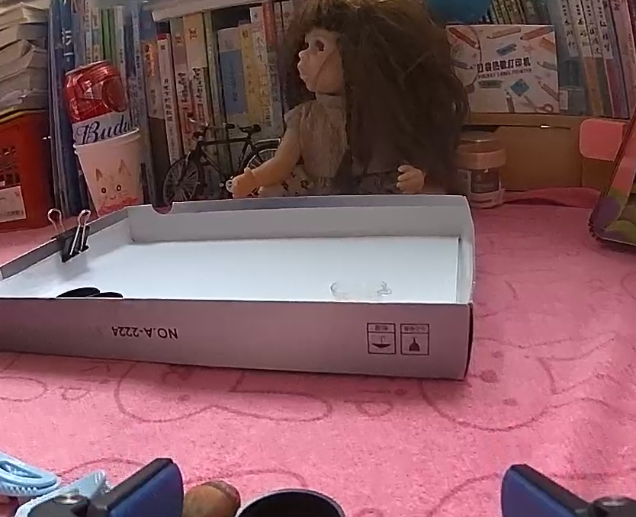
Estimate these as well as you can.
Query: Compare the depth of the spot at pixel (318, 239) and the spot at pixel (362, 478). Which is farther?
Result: the spot at pixel (318, 239)
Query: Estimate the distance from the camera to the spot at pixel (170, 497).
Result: around 11.8 cm
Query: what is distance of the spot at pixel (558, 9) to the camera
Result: around 53.5 cm
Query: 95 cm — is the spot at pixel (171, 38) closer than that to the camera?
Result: yep
